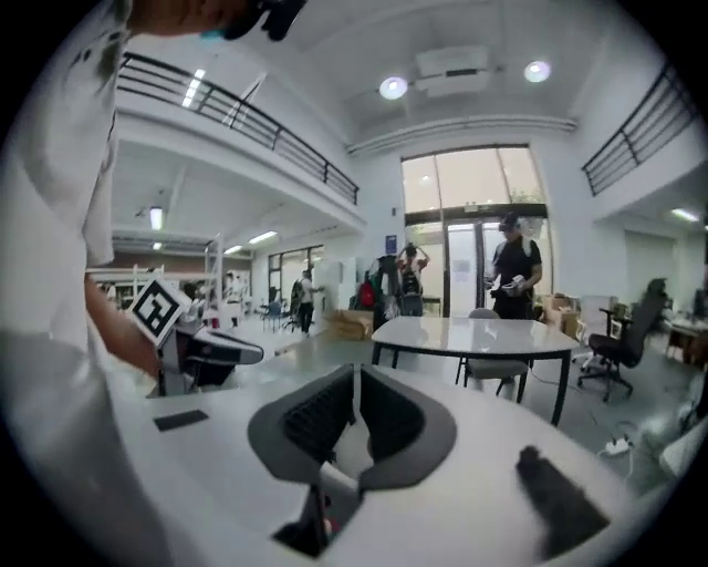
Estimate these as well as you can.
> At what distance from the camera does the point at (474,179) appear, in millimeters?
3267 millimeters
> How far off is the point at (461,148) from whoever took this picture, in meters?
3.306 meters
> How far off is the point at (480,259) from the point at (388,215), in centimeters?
250.4 centimeters
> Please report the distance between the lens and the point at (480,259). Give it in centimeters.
333.3 centimeters
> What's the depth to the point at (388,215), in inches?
162.8 inches
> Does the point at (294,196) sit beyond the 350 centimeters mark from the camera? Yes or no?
no
